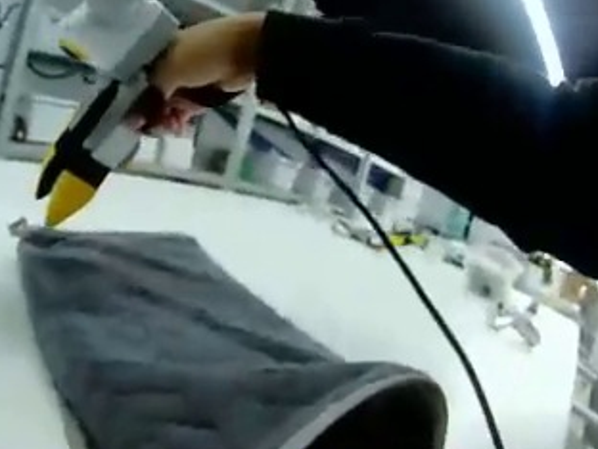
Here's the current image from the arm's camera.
Prompt: Find the distance between point (x=368, y=352) and the camera. [centimetres]
Response: Roughly 38 cm.

Prompt: Judging from the image, how far is point (x=368, y=352) from the grey quilted towel at (x=183, y=369)? [centimetres]
Response: Roughly 25 cm.

Prompt: Calculate the distance from point (x=539, y=398) to point (x=483, y=334). [centimetres]
Response: Roughly 22 cm.

Prompt: What's the z-distance of point (x=183, y=146) from the camera? [centimetres]
Response: Roughly 266 cm.

Prompt: Need the farther of point (x=43, y=50) and point (x=483, y=334) from the camera.
Response: Point (x=43, y=50).

Prompt: The grey quilted towel at (x=183, y=369) closer than point (x=539, y=398)?
Response: Yes.

